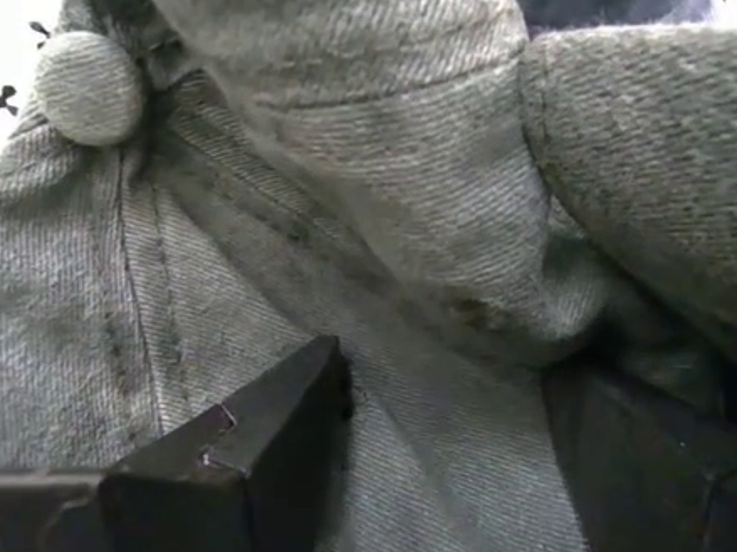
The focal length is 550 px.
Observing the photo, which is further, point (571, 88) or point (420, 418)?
point (420, 418)

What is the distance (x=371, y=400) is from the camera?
3.94 inches

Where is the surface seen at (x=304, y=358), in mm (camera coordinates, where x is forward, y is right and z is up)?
(92, -11, -14)

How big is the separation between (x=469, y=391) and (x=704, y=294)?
43 mm

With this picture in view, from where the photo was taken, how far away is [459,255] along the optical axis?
3.19 inches

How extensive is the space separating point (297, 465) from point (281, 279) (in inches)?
1.56

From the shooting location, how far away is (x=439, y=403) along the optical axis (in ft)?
0.325

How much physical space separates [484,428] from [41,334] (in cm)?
7.9

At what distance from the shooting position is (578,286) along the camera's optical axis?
0.085m

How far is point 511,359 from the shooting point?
0.315 ft

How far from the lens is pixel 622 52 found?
7.0cm

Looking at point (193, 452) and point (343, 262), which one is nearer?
point (193, 452)

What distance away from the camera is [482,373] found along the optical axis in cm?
10.0

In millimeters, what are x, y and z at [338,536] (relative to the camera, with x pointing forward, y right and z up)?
(92, -5, -44)

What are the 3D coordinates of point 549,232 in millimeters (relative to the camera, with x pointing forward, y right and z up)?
(86, 29, 7)

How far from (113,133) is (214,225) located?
0.076ft

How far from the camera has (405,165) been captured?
0.078 meters

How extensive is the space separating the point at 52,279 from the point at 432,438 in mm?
72

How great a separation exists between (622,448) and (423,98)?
0.185 ft

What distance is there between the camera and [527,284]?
0.271ft

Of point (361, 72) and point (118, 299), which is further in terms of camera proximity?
point (118, 299)
